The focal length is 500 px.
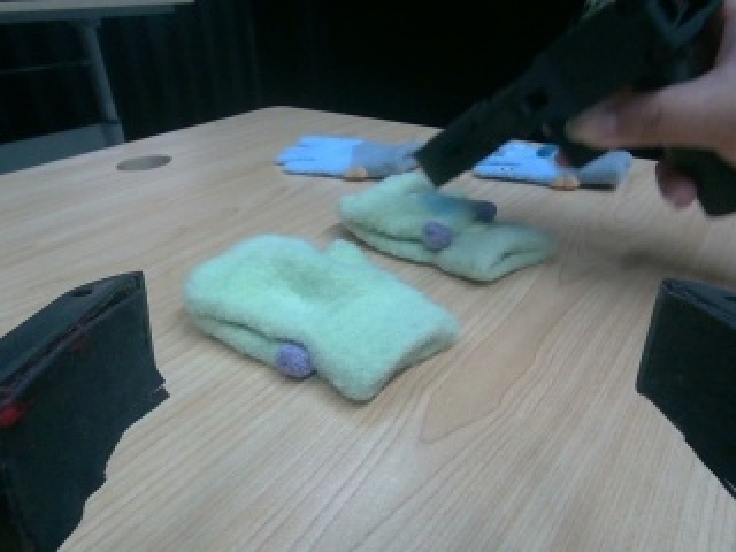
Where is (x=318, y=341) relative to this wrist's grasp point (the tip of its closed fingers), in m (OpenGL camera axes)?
(-0.025, -0.018, -0.079)

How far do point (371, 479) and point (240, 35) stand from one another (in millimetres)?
1742

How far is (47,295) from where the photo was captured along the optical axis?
258mm

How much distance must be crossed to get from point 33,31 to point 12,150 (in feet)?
1.236

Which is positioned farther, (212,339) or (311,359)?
(212,339)

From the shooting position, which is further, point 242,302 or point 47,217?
point 47,217

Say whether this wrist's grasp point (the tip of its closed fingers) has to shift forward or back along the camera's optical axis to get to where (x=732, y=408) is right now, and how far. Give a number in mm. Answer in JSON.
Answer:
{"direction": "back", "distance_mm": 40}

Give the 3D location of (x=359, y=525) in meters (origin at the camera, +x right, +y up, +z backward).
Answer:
(-0.002, -0.072, -0.144)

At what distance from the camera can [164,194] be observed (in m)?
0.388

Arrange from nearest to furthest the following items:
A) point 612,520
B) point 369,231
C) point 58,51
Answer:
point 612,520 → point 369,231 → point 58,51

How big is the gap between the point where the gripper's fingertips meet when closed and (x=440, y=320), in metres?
0.093

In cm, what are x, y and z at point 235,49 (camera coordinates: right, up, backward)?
(-44.2, 75.5, -164.4)

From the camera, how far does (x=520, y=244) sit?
271 millimetres

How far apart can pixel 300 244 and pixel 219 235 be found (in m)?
0.096

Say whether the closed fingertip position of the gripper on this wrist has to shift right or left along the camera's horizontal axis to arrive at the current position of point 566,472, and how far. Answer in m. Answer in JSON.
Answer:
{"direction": "right", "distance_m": 0.057}

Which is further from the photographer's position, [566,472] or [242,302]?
[242,302]

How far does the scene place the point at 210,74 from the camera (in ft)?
5.636

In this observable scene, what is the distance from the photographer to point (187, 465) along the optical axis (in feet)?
0.531

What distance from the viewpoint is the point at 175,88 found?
1.787 metres

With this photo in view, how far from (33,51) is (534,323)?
1.785 metres

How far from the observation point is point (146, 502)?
150mm

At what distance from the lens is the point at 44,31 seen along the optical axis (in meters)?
1.465

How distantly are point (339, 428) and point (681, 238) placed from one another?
0.246m

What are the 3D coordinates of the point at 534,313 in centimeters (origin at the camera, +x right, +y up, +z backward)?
(7.7, -1.8, -23.5)

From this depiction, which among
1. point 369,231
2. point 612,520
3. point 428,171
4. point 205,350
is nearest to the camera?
point 612,520

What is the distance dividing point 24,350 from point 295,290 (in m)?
0.160

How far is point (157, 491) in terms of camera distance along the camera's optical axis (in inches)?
6.04
